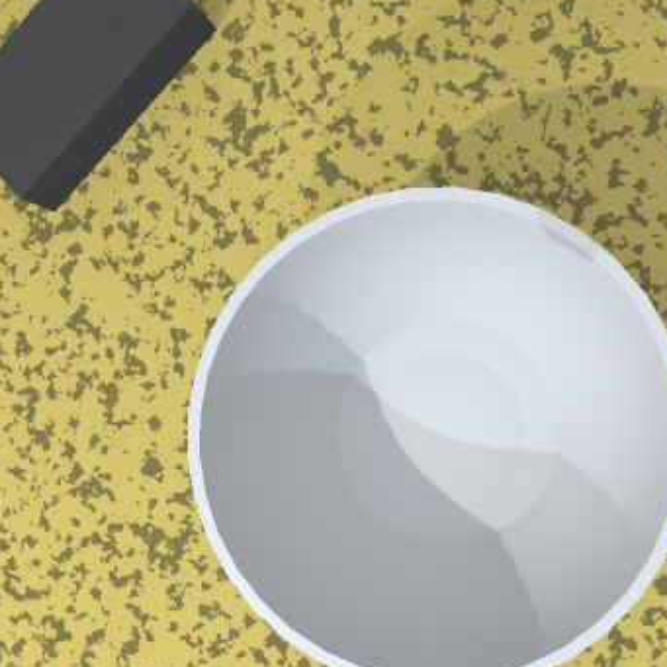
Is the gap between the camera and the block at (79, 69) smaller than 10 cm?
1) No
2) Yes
1) No
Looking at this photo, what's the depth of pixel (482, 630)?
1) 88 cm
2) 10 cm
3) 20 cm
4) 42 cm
3) 20 cm
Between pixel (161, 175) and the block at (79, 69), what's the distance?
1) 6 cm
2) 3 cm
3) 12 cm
2) 3 cm
